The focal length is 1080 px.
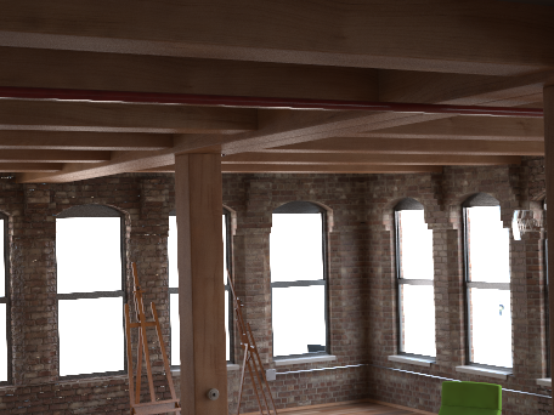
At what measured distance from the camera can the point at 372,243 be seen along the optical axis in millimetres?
14980

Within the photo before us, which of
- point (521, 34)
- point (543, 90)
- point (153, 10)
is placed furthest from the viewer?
point (543, 90)

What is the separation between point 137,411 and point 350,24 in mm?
7885

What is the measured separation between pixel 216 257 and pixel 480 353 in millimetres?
5545

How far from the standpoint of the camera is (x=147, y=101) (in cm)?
465

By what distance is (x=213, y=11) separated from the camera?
3.90 metres

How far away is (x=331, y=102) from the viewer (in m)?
5.08

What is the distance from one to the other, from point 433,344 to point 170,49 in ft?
34.8

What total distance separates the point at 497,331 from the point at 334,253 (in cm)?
291

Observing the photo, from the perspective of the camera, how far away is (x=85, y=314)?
1336 cm

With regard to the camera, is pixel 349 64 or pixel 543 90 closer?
pixel 349 64

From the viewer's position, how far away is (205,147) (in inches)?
318

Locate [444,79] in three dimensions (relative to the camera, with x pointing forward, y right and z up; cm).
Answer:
(548, 85, 65)

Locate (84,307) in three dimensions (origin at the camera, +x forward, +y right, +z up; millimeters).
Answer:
(13358, -2382, -1242)

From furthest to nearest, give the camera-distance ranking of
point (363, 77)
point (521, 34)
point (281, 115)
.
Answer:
point (281, 115), point (363, 77), point (521, 34)

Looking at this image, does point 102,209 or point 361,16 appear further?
point 102,209

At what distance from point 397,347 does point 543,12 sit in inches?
412

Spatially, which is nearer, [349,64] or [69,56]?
[349,64]

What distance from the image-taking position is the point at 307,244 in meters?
14.9

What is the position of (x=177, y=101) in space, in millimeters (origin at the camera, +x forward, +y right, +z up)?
(4716, -432, 464)

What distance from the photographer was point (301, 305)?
48.6 feet

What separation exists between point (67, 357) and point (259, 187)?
328cm

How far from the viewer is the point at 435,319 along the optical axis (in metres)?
13.7
